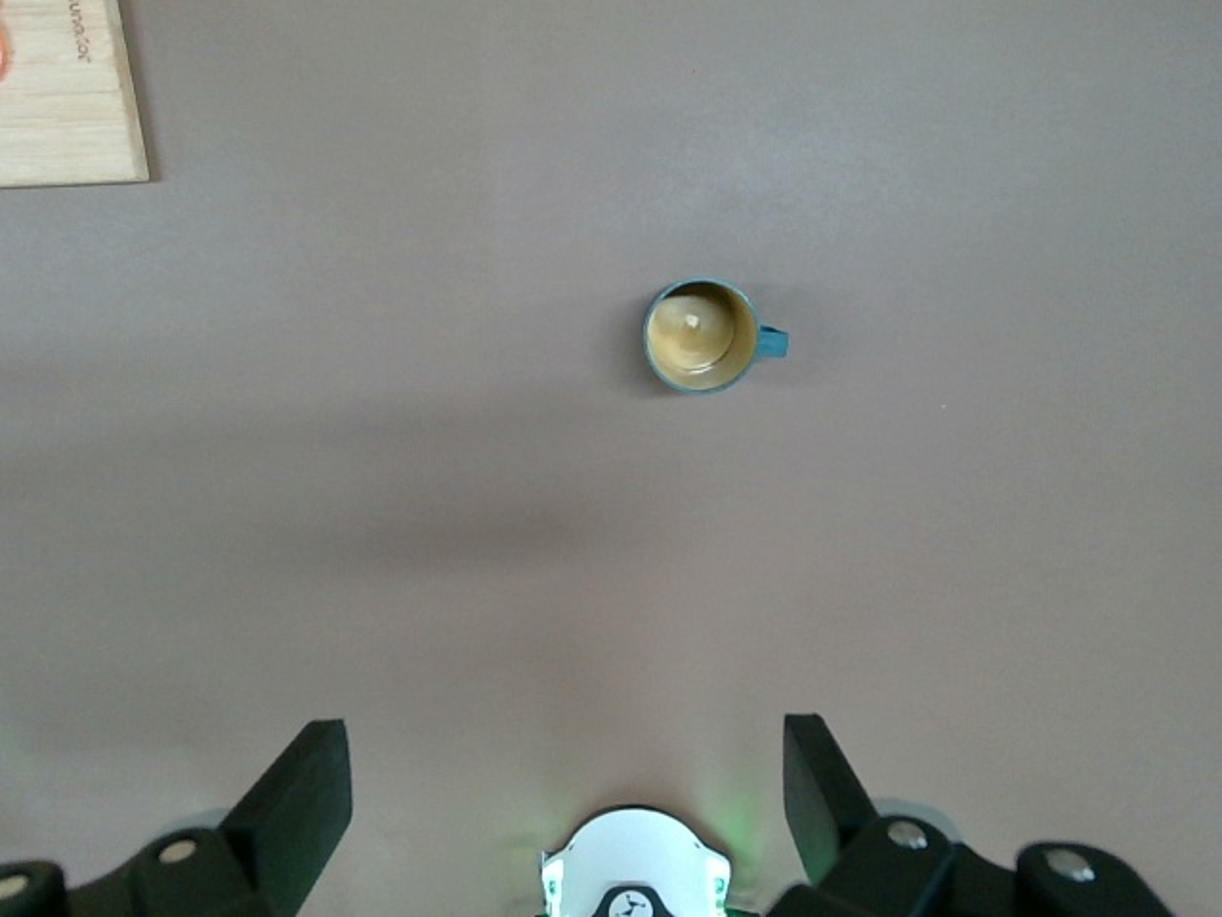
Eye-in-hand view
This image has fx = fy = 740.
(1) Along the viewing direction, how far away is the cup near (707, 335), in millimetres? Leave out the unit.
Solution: 609
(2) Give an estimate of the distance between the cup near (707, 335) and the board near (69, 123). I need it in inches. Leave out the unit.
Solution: 20.9
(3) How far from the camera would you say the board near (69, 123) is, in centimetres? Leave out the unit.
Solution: 57.6
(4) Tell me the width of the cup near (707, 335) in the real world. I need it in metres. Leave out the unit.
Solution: 0.094
